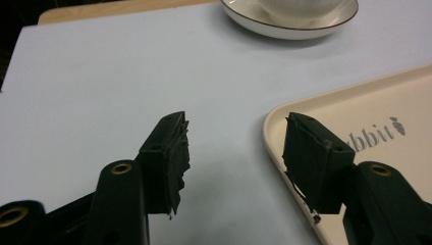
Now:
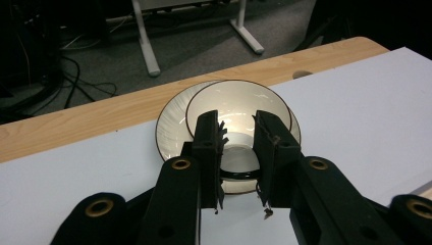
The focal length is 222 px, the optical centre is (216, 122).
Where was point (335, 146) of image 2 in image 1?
[385, 27]
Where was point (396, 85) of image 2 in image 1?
out of view
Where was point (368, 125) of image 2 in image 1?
[417, 15]
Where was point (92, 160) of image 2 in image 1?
[154, 23]
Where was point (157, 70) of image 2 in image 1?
hidden
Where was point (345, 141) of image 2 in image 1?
[395, 24]
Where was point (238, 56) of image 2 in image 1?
hidden
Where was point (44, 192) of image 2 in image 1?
[114, 39]
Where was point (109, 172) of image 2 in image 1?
[171, 30]
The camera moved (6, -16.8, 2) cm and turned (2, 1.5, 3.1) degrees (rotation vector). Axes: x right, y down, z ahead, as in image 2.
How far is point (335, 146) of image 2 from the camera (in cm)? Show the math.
In image 1: (385, 27)
Lens distortion: small
Corrected for the turn = (385, 27) rotated by (-2, -1.5, -3.1) degrees = (369, 29)
Disparity in y = 29 - 146 = -117 px
Pixels from centre = 29 - 122 = -93 px
Depth = (focal length · move down - pixels from centre · move ahead) / disparity = (222 · (-16.8) - (-93) · 2) / (-117) = (-3729.6 - (-186)) / (-117) = -3543.6 / (-117) = 30.3 cm
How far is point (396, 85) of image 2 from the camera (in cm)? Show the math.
In image 1: out of view, so can't triangulate
Depth by eye ≈ 38.7 cm
